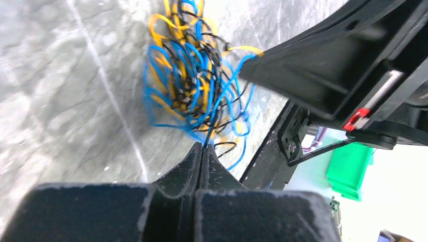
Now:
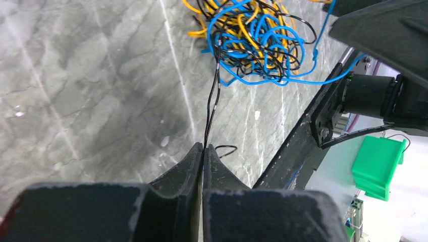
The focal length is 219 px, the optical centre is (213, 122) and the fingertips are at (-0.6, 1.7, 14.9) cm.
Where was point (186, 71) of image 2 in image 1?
[130, 115]
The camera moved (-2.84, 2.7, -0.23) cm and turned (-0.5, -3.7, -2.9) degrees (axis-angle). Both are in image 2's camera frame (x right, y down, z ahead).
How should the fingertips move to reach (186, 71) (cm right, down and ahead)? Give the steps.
In image 1: (130, 115)
Lens distortion: small
With the camera's turn undone = (130, 115) rotated by (0.5, 3.7, 2.9) degrees = (146, 110)
Parallax in x = 146 - 186 = -40 px
Pixels from centre = 146 - 213 = -67 px
Depth = (focal length * move right - pixels from centre * move ahead) / parallax = (219 * (-2.84) - (-67) * (-0.23)) / (-40) = (-621.96 - 15.41) / (-40) = -637.37 / (-40) = 15.9 cm
Right of the camera = (x - centre x) * depth / focal length = (186 - 213) * 15.9 / 219 = -2.0 cm
Down from the camera = (y - centre y) * depth / focal length = (71 - 122) * 15.9 / 219 = -3.7 cm
Offset = (right, down, depth) - fingertips = (-2.0, -3.7, 15.9) - (-0.6, 1.7, 14.9) = (-1.4, -5.4, 1.0) cm
Between the fingers? no
